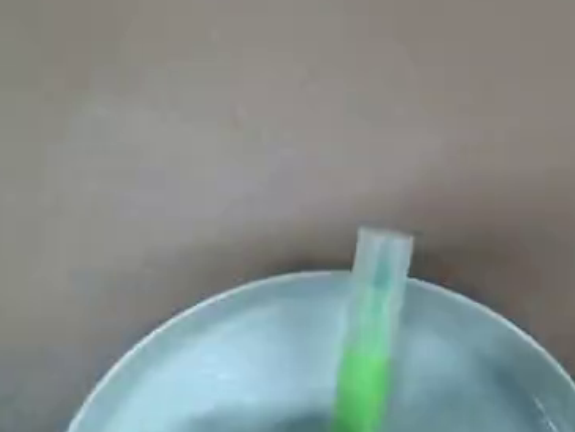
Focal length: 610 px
Question: Find the distance between the surface at (257, 292) and the camera.
Options: 0.090 m | 0.186 m
Answer: 0.186 m

Question: the camera and the surface at (410, 29) more than 0.3 m apart?
Options: No | Yes
Answer: No

Question: How far off is the surface at (101, 417) from the surface at (199, 249)?
Options: 0.060 m | 0.121 m
Answer: 0.060 m

